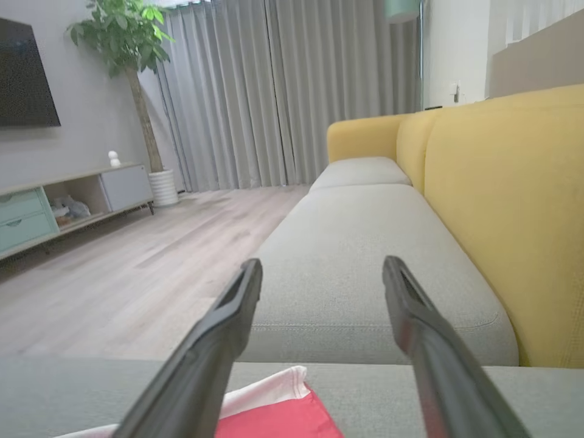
1. Between the spot at pixel [48, 164] and the spot at pixel [412, 93], how much farther out is the latter? No need to be exact.
By about 0.7 m.
2. Between the spot at pixel [57, 40] and the spot at pixel [359, 83], how much farther out is the latter? No need to be exact.
By about 0.7 m.
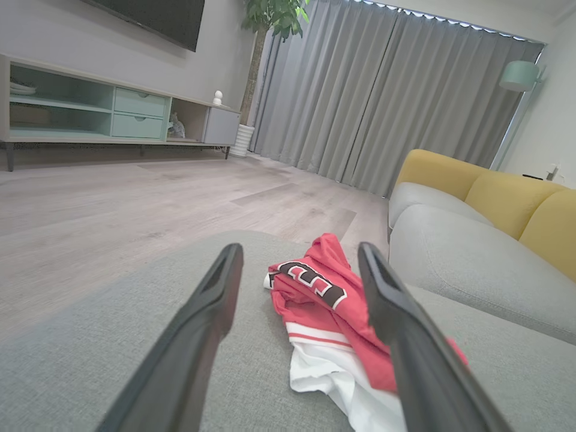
3. Between the spot at pixel [379, 319] and the spot at pixel [399, 191], how much farther out is the latter? No need to be exact.
By about 2.4 m.
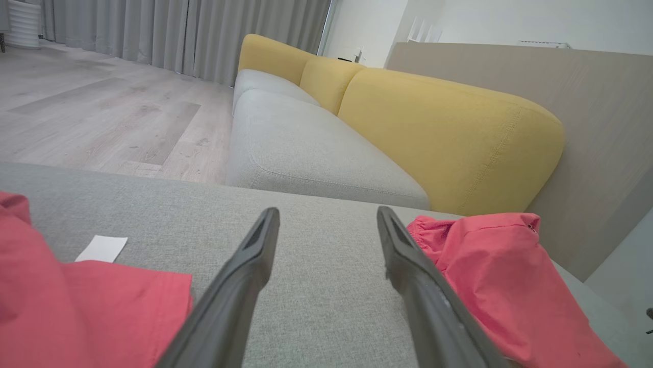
4. Between the spot at pixel [204, 306] and the spot at pixel [425, 141], how much farther out is the latter? No need to be exact.
By about 0.8 m.
